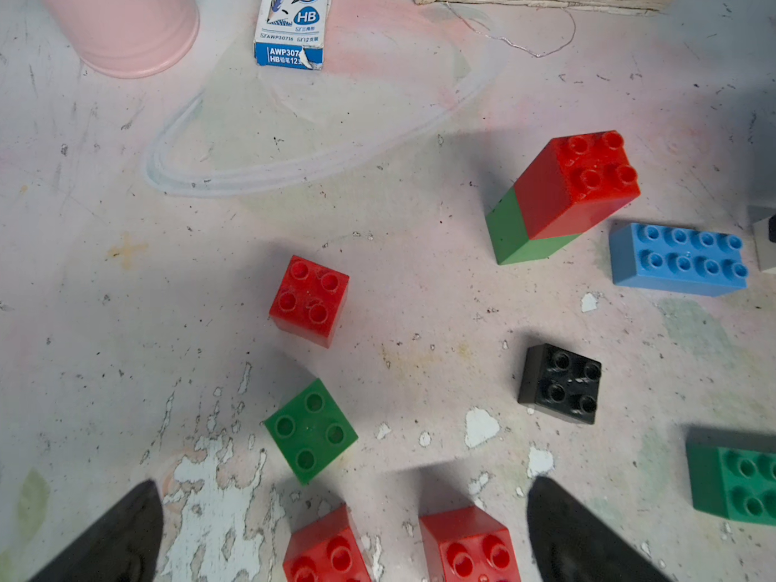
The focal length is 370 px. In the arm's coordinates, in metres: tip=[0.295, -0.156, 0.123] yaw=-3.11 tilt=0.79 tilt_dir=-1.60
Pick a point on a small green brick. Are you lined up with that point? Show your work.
Small green brick: at (309, 428)
Going straight down, the gripper lands at: (334, 449)
Offset right in the image ≈ -0.012 m
Offset up in the image ≈ 0.008 m
Image right, in the arm's axes = (cos(yaw), sin(yaw)) = (cos(-3.11), sin(-3.11)) = (-1.000, -0.032)
Image up, in the arm's axes = (-sin(yaw), cos(yaw)) = (0.032, -1.000)
Move = offset right × image right + offset up × image up = -0.012 × (-1.000, -0.032) + 0.008 × (0.032, -1.000) = (0.012, -0.008) m
Goal = tip + move = (0.295, -0.156) + (0.012, -0.008) = (0.307, -0.164) m
Distance to move = √(0.012² + (-0.008)²) = 0.014 m
Lined up (within 0.02 m)? 0.014 < 0.02, so yes
